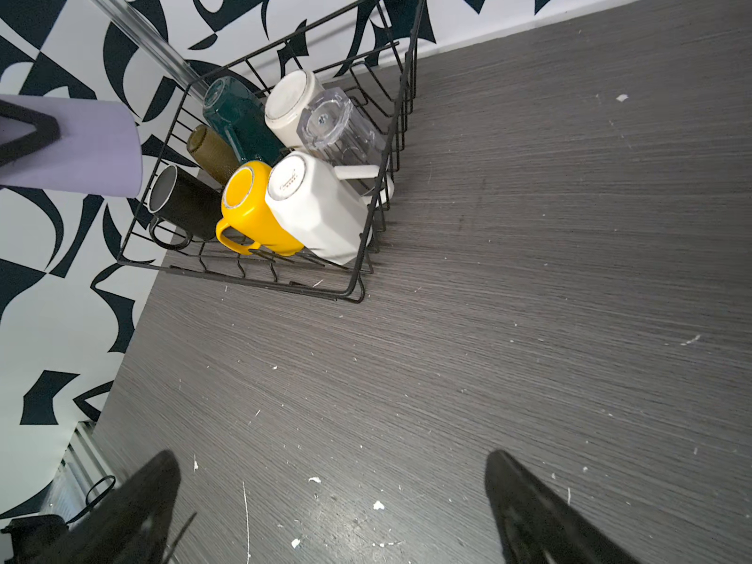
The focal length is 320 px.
(1) From the wrist cam's point of view, where is the white mug located at (x=298, y=87) relative to the gripper's aim, horizontally and vertically? Tell me briefly.
Solution: I'd say 4.9 cm left and 11.6 cm up.
(2) how far forward must the claw go to be level with the yellow mug located at (x=248, y=216)
Tell me briefly.
Solution: Looks like 27.8 cm.
(3) With respect to the gripper, is the yellow mug located at (x=248, y=216) located on the left or on the right? Tell me briefly.
Solution: My answer: left.
(4) What's the along-axis gap between the gripper tips and the white mug located at (x=298, y=87)? Tell me briefly.
Solution: 37.4 cm in the pointing direction.
